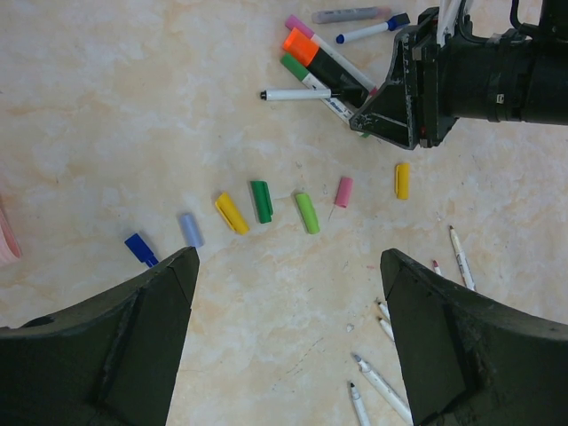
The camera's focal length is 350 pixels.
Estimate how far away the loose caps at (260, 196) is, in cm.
33.3
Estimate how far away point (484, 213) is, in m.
0.447
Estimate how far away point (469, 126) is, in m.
0.449
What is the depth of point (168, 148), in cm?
30.7
